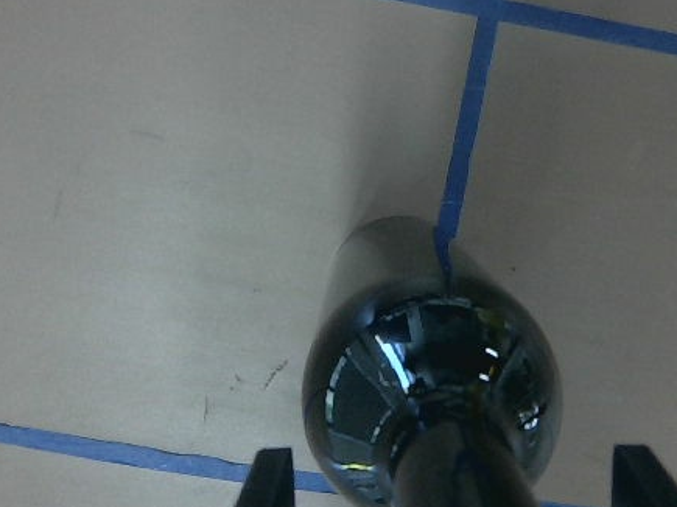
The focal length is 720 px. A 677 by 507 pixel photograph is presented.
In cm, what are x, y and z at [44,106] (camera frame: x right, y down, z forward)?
(-13.4, -6.8, 33.9)

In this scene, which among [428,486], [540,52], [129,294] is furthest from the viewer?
[129,294]

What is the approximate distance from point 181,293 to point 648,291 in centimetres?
22.8

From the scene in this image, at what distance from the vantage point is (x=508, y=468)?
0.149 meters

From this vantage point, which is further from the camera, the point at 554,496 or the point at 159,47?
the point at 554,496

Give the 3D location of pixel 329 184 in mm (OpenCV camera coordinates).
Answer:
(-4, -33, 342)

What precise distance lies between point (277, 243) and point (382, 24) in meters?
0.114

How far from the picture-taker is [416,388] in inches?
7.09

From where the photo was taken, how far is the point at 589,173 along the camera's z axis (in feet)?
1.109

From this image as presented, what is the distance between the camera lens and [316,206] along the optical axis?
13.54 inches

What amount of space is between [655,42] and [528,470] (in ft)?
0.751

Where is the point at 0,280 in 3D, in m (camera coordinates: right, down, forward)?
(-0.158, 0.012, 0.354)

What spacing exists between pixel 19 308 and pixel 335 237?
153 millimetres

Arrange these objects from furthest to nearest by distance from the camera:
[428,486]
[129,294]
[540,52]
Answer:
[129,294], [540,52], [428,486]

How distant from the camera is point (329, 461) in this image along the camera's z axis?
19.6cm

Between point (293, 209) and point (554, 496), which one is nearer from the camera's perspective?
point (293, 209)

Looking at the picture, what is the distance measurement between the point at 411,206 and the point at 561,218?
0.073 meters

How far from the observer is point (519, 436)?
187mm

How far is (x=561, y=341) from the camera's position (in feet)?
1.158

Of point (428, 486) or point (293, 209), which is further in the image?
point (293, 209)

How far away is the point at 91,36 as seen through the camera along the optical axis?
33.3 cm

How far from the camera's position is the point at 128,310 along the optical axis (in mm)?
355

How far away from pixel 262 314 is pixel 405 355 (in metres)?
0.177
